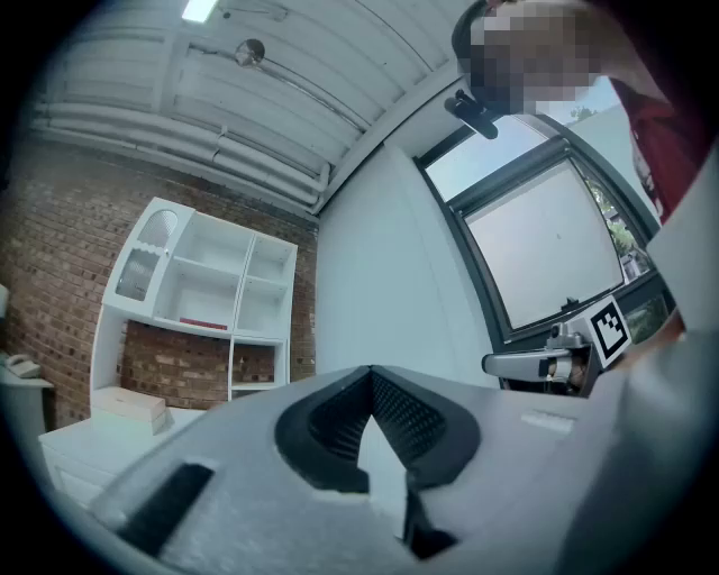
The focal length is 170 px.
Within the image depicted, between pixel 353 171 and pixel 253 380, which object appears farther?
pixel 353 171

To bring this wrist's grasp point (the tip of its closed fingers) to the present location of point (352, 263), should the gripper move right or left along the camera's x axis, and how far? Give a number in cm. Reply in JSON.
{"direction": "left", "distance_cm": 7.8}

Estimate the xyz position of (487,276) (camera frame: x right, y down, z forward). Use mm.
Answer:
(623, -51, 738)

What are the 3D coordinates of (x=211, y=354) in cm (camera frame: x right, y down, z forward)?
(-91.3, 41.0, 79.1)

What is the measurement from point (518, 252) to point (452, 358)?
672 millimetres

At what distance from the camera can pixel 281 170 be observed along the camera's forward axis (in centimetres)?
113.7

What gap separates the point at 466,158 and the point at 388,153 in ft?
1.950

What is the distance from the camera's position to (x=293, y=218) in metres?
1.625

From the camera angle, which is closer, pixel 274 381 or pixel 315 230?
pixel 274 381

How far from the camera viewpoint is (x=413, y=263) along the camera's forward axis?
77.7 centimetres

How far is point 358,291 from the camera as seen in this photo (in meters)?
1.034

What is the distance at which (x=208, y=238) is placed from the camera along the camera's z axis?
2.957 feet

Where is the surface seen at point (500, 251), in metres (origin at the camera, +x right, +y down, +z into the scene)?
(0.746, -0.195, 0.761)

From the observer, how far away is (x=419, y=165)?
1.175m

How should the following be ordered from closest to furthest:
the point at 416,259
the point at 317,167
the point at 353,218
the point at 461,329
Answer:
the point at 461,329 < the point at 416,259 < the point at 353,218 < the point at 317,167

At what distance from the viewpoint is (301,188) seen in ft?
4.716

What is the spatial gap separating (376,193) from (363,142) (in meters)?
0.621

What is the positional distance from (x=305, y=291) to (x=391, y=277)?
2.799 feet

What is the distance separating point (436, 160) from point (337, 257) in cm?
115.6

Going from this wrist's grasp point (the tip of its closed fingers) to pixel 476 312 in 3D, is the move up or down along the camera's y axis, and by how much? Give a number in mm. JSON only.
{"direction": "down", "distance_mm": 46}

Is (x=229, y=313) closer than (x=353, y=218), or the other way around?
(x=229, y=313)

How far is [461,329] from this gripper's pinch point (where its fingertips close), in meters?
0.555

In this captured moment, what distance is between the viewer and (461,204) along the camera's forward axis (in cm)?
87.8

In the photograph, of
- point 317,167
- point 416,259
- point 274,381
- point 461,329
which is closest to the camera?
point 461,329

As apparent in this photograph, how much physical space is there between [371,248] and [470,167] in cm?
91.5

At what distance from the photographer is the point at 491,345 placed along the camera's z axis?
0.587m

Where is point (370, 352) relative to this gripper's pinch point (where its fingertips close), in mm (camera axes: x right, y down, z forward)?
(33, 288, 743)
